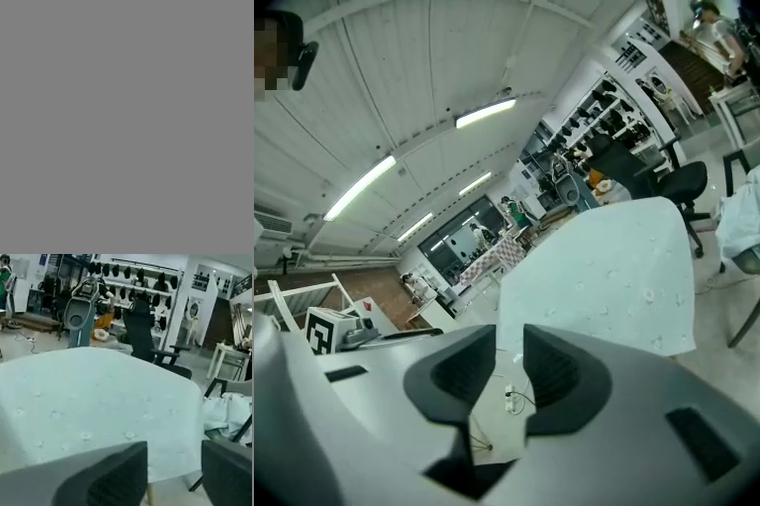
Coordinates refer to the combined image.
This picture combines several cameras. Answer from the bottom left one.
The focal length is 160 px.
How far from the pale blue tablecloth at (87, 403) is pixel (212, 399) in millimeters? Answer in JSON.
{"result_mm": 880}
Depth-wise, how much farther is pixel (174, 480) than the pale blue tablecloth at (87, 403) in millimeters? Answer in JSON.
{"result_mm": 558}
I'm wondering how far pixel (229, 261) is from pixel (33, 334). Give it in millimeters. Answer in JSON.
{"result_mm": 4804}
